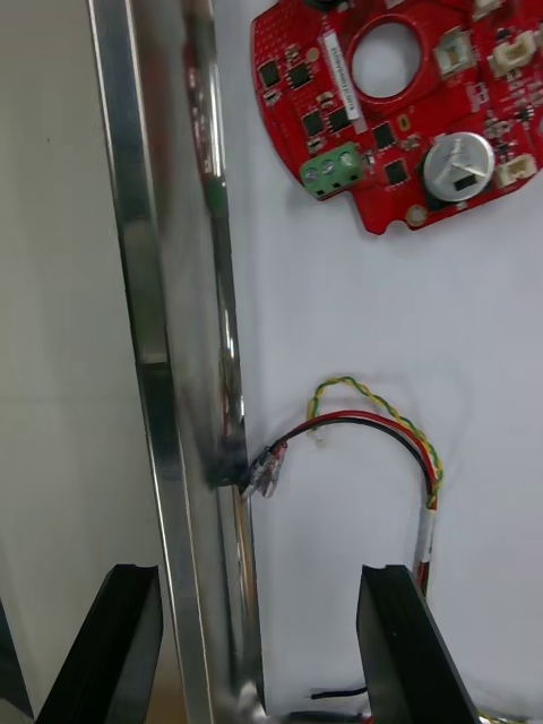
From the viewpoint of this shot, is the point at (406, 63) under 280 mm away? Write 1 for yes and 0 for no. 1
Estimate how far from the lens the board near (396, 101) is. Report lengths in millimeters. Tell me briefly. Somewhere near 121 mm.
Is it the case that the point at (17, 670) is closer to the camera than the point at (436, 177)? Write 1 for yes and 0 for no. 0
